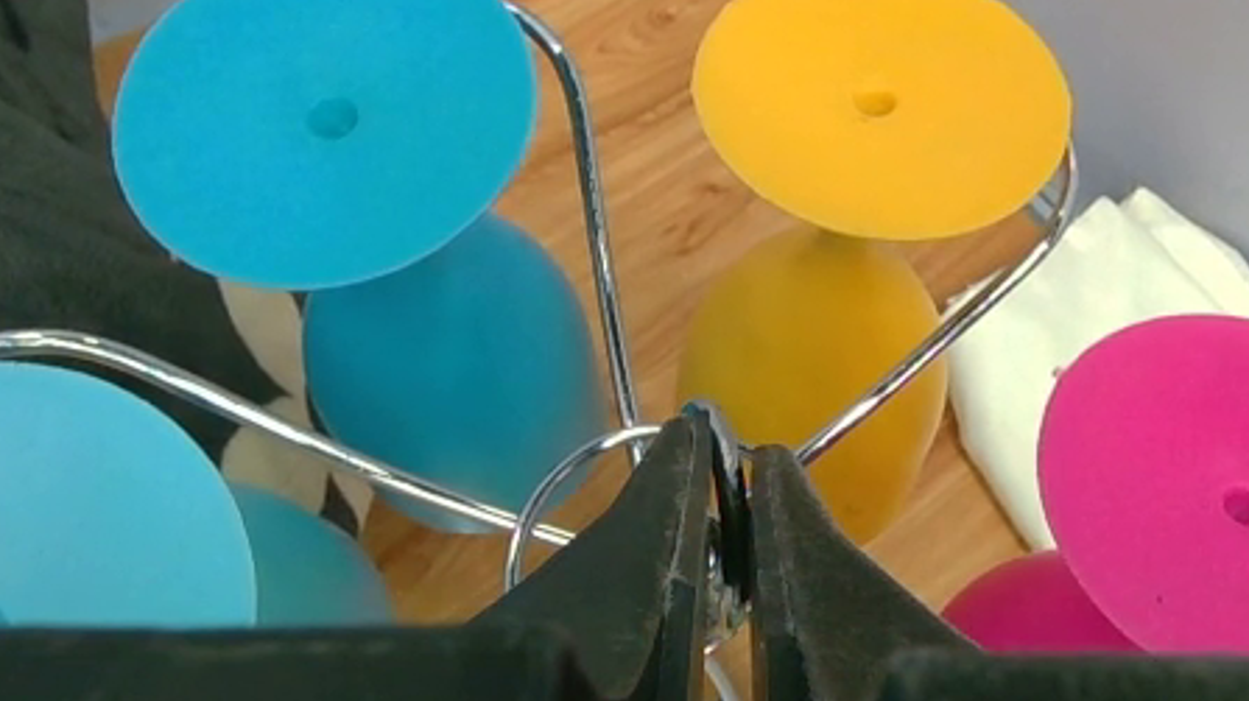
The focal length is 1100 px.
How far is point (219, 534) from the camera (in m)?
0.156
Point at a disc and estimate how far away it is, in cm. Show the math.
Location: (325, 107)
Edge pixels: (115, 115), (532, 115)
Apparent span = 532 - 115 = 417 px
True span ~ 7.3 cm
Depth = focal length * true span / apparent span = 1100 * 7.3 / 417 = 19.3 cm
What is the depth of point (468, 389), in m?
0.260
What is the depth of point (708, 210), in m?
0.601
